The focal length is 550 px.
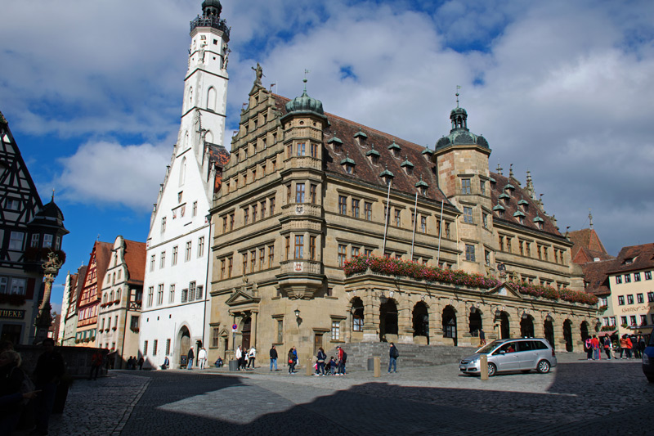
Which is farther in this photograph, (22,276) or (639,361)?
(22,276)

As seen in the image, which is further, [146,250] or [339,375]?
[146,250]

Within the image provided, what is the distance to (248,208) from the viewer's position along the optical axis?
4091cm

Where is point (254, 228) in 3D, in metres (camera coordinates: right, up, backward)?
(-5.18, -0.76, -39.41)

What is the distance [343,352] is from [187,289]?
22786 millimetres

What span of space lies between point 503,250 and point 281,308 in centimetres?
2408

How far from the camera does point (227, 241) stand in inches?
1652

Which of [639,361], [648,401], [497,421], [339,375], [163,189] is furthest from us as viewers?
[163,189]

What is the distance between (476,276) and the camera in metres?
39.8

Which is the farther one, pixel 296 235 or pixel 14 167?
pixel 14 167

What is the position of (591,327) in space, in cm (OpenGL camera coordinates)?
(2427, -1005, -5053)

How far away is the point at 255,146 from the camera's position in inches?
1656

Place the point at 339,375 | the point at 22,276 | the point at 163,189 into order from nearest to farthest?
the point at 339,375
the point at 22,276
the point at 163,189

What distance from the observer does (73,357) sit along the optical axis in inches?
972

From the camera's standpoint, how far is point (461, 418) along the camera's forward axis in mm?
11797

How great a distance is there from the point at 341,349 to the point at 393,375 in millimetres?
2797

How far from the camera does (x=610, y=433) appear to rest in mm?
9625

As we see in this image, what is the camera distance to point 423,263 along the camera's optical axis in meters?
40.1

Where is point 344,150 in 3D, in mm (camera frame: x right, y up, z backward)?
(1341, 5113, -42000)

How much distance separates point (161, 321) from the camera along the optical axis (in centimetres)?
4922

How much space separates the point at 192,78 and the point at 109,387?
42654mm

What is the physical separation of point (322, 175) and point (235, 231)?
8826 mm

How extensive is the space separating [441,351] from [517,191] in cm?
3054
